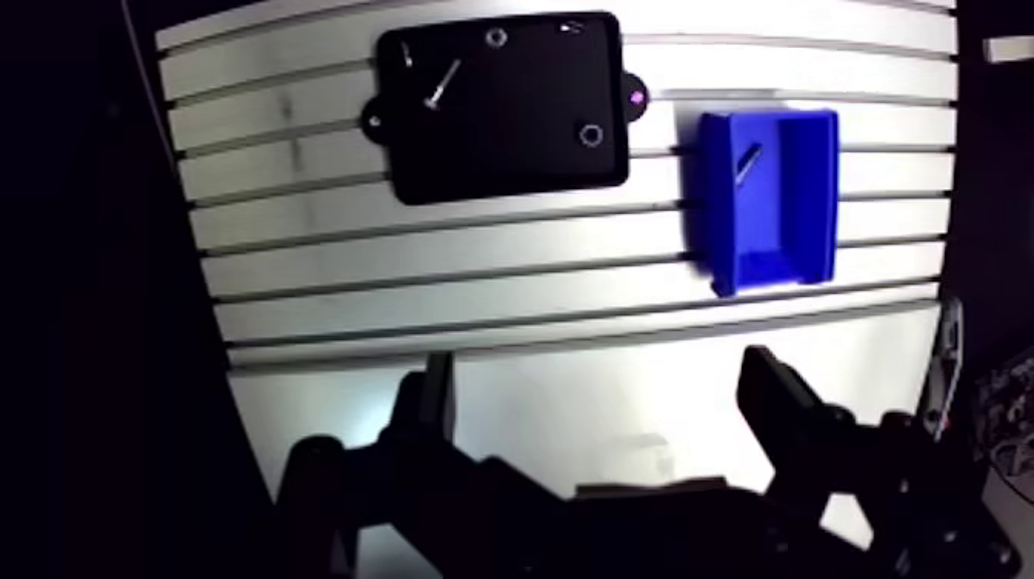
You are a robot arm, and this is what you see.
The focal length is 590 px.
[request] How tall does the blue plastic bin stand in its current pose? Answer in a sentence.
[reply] Its top is 0.072 m up.
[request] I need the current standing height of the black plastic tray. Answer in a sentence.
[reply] It's 0.016 m tall.
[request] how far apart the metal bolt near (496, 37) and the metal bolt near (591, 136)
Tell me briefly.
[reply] Just about 0.116 m.
